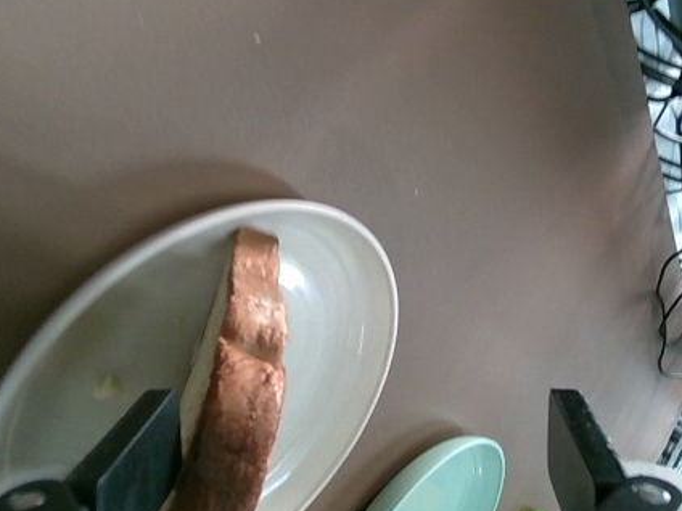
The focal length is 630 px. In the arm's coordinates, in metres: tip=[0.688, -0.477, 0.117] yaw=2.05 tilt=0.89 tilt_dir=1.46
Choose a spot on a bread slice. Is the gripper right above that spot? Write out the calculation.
Bread slice: pixel (234, 391)
Where the gripper would land: (256, 308)
Gap right in the picture ≈ -0.024 m
Gap up in the picture ≈ 0.002 m
Picture right, in the arm's axes = (cos(yaw), sin(yaw)) = (cos(2.05), sin(2.05)) = (-0.461, 0.887)
Picture up, in the arm's axes = (-sin(yaw), cos(yaw)) = (-0.887, -0.461)
Move = gap right · picture right + gap up · picture up = -0.024 · (-0.461, 0.887) + 0.002 · (-0.887, -0.461) = (0.009, -0.022) m
Goal = tip + move = (0.688, -0.477) + (0.009, -0.022) = (0.697, -0.499) m
Length of the move = √(0.009² + (-0.022)²) = 0.024 m
Lined up (within 0.02 m)? 0.024 ≥ 0.02, so no
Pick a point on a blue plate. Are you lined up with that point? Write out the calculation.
Blue plate: pixel (441, 500)
Where the gripper would land: (256, 308)
Gap right in the picture ≈ 0.157 m
Gap up in the picture ≈ -0.358 m
Picture right, in the arm's axes = (cos(yaw), sin(yaw)) = (cos(2.05), sin(2.05)) = (-0.461, 0.887)
Picture up, in the arm's axes = (-sin(yaw), cos(yaw)) = (-0.887, -0.461)
Move = gap right · picture right + gap up · picture up = 0.157 · (-0.461, 0.887) + (-0.358) · (-0.887, -0.461) = (0.245, 0.304) m
Goal = tip + move = (0.688, -0.477) + (0.245, 0.304) = (0.933, -0.173) m
Length of the move = √(0.245² + 0.304²) = 0.390 m
Lined up (within 0.02 m)? 0.390 ≥ 0.02, so no
